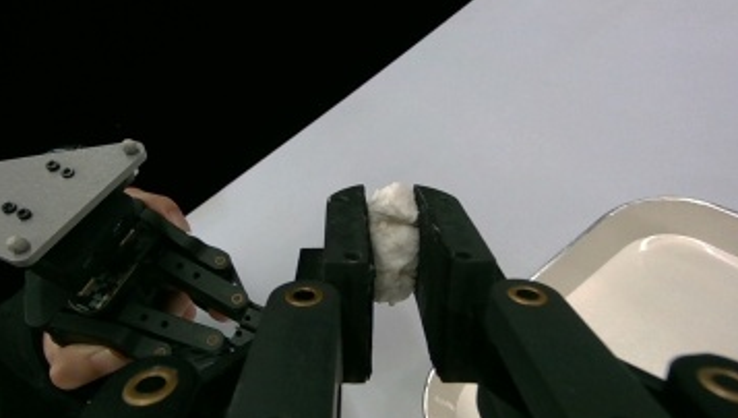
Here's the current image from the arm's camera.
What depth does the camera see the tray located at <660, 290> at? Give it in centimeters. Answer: 19.2 cm
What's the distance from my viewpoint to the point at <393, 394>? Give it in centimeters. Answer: 22.1 cm
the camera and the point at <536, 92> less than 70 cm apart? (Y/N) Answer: Y
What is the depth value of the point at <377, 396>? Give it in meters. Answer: 0.224 m
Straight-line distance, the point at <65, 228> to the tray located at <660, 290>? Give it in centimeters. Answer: 24.3 cm
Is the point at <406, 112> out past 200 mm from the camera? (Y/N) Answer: Y
